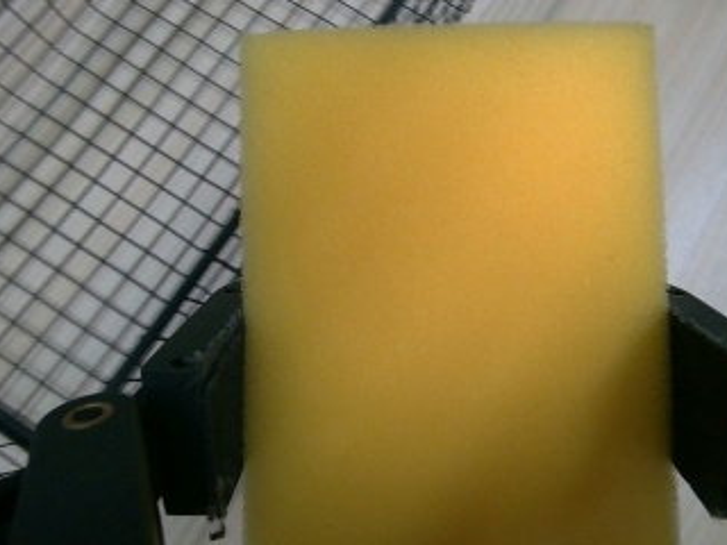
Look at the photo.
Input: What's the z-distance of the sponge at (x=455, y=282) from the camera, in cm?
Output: 7.4 centimeters.
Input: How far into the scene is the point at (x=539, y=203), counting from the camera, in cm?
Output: 7.3 centimeters.
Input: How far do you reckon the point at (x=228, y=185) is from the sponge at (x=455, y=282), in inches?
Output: 6.5 inches.
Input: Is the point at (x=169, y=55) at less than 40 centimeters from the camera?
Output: Yes.
